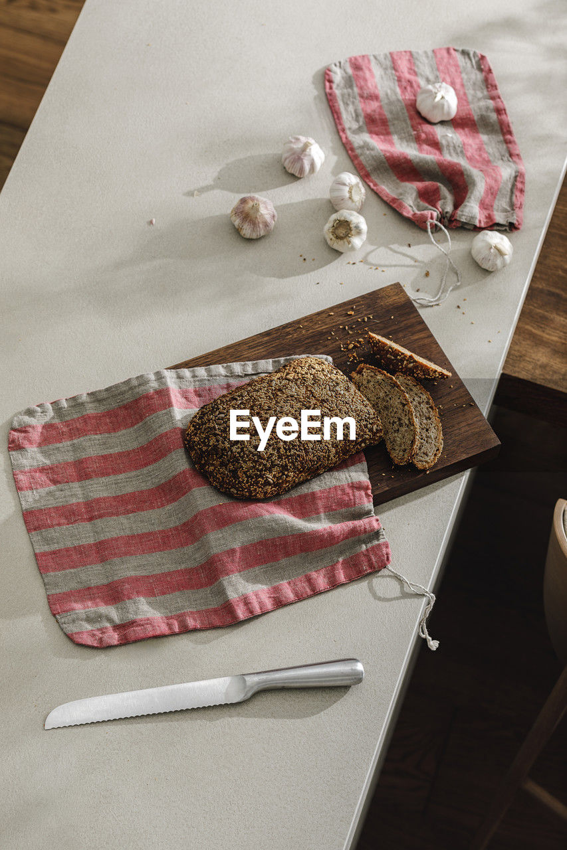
The bread knife appears at a camera distance of 0.97 m.
From the camera's viewpoint, the farther of the bread slice at [389, 410] and the spot at pixel [55, 129] is the spot at pixel [55, 129].
The spot at pixel [556, 159] appears at a camera distance of 1.35 m.
Straight-line distance, the bread slice at [389, 410] to the bread knife at [205, 694]: 0.36 m.
The camera sees the spot at pixel [516, 180] at a depth of 1.30 m.
The distance of the spot at pixel [55, 129] from the spot at pixel [556, 159] is about 0.67 m.
The distance between the lens and the spot at pixel [32, 388] is 1.13 m.
